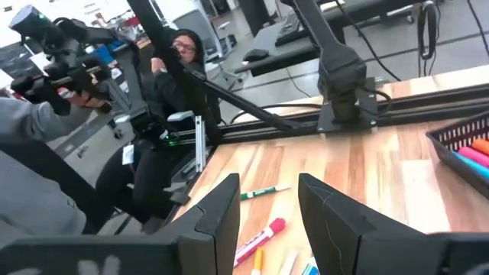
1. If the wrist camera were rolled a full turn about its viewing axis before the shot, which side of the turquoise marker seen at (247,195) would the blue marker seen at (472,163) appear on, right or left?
Right
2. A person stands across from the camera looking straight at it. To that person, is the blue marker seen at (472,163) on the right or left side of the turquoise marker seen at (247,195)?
Left
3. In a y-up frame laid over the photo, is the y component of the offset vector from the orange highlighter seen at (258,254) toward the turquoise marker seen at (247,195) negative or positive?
Positive
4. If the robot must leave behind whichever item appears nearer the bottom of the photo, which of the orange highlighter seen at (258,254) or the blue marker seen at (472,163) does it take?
The blue marker
